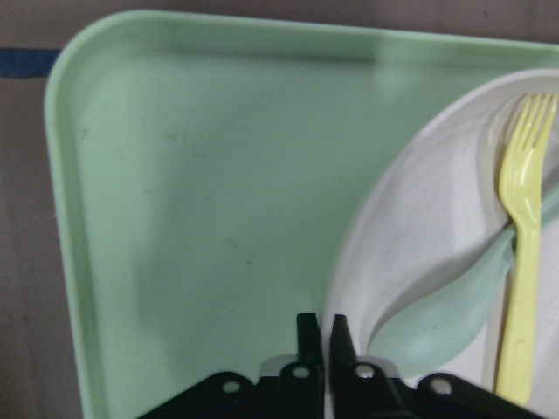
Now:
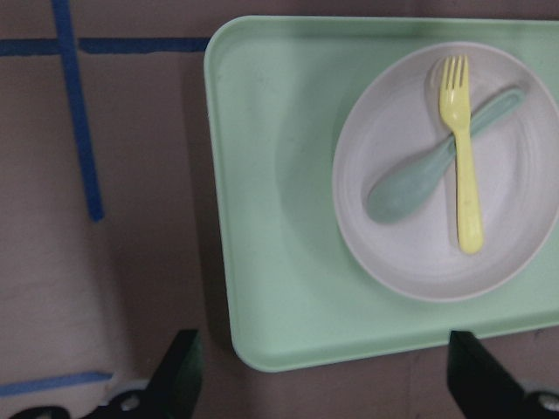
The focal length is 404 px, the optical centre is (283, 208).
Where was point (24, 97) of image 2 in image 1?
out of view
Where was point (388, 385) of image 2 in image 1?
out of view
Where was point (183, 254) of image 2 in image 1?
out of view
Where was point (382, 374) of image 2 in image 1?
out of view
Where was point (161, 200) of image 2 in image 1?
out of view
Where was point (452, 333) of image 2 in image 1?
on the gripper
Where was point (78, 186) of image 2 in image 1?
out of view
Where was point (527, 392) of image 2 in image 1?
on the gripper
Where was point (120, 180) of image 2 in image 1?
out of view
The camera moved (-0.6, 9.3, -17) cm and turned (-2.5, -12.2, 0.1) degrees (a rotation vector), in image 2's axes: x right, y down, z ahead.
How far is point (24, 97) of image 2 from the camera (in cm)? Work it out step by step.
Same point in image 1: out of view, so can't triangulate
Depth by eye: about 27.6 cm
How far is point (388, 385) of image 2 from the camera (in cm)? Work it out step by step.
Same point in image 1: out of view, so can't triangulate
Depth by eye: about 36.8 cm
